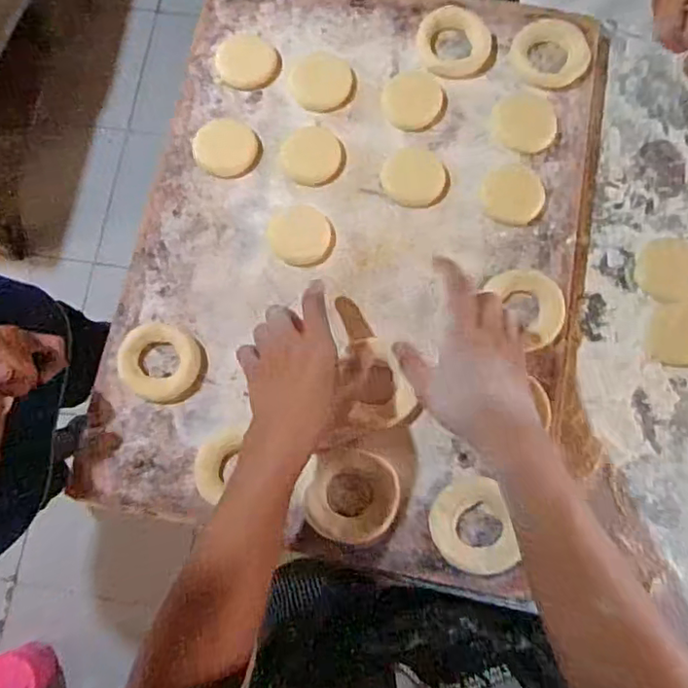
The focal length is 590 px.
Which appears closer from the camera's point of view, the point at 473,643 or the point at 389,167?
the point at 473,643

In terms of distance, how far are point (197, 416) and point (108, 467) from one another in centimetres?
9.4

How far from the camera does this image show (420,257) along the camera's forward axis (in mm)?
588

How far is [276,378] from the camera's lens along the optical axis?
47.2 cm

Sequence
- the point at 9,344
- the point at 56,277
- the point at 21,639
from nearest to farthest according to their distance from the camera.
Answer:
the point at 9,344 < the point at 21,639 < the point at 56,277

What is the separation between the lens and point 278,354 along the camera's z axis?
1.594ft

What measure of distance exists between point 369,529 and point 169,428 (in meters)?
0.205

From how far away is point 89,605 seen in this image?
1.430 m

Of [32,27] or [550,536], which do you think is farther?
[32,27]

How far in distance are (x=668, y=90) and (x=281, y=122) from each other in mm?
420

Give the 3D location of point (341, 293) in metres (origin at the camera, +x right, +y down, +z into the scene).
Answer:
(-0.004, -0.050, 0.584)

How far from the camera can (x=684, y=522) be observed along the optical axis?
1.871ft

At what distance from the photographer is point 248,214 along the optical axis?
59.1cm

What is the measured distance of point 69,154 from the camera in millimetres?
1607

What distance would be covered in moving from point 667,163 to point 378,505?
47.1 cm

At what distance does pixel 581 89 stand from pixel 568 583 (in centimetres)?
48.3

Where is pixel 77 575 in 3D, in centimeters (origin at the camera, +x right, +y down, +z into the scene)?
(-65.8, 56.9, 144.5)

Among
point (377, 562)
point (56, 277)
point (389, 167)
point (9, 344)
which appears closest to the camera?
point (9, 344)

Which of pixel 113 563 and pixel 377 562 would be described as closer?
pixel 377 562

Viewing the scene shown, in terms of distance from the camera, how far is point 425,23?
2.046 ft

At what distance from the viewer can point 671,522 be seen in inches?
22.45

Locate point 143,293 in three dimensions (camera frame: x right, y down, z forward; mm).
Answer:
(-199, -50, 571)

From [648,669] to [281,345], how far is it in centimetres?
33.6
